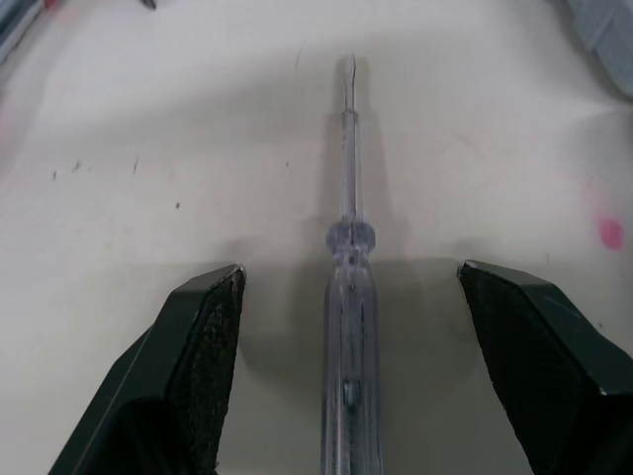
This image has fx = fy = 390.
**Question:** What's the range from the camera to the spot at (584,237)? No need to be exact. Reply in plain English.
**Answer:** Its depth is about 102 millimeters.

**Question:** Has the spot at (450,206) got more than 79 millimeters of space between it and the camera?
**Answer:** Yes.

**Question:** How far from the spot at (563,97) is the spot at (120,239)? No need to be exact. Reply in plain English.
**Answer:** Roughly 138 millimeters in a straight line.

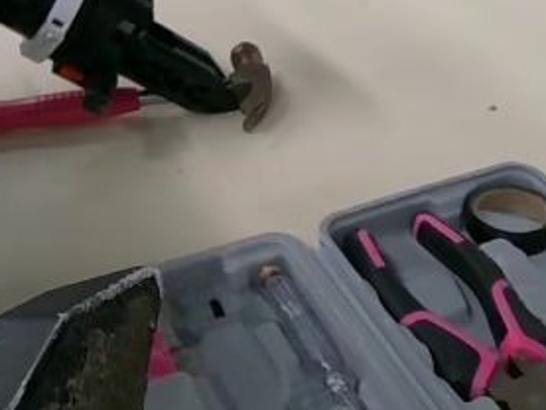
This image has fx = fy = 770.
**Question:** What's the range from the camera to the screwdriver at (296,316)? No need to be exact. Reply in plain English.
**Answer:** Its depth is about 304 millimeters.

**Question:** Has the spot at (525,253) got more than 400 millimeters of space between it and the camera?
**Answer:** No.

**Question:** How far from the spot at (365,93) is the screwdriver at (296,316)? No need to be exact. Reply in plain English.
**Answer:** Roughly 202 millimeters in a straight line.

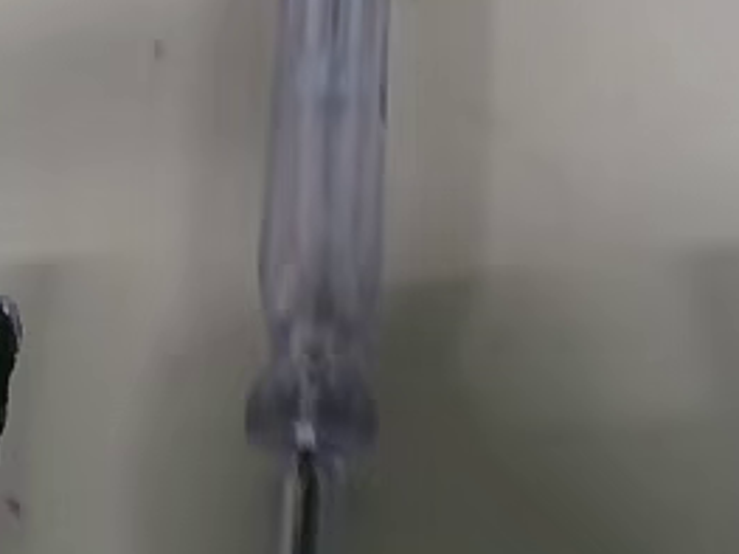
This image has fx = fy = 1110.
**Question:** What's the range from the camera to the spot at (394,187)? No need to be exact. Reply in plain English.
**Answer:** Its depth is about 119 millimeters.

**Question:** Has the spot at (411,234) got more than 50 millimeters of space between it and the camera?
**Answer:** Yes.

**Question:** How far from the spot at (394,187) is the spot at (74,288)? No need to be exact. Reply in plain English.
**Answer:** Roughly 35 millimeters in a straight line.

